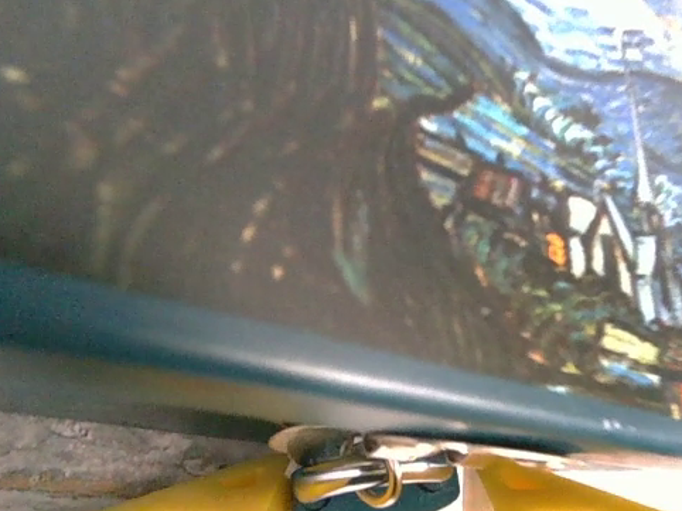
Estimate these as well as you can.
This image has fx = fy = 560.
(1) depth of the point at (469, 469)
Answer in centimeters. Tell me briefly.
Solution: The range from the camera to the point at (469, 469) is 8.3 cm.
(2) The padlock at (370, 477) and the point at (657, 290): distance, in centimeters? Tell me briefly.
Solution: Between the padlock at (370, 477) and the point at (657, 290), the distance is 4.3 cm.
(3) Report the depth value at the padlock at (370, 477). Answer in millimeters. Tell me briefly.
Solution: In camera coordinates, the padlock at (370, 477) has a depth of 72 mm.
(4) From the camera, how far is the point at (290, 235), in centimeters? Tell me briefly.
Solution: The point at (290, 235) sits 4.8 cm from the camera.
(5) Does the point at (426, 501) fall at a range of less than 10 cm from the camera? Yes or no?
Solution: yes
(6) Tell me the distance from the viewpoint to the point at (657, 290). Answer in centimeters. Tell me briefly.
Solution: From the lens, the point at (657, 290) is about 6.4 cm away.
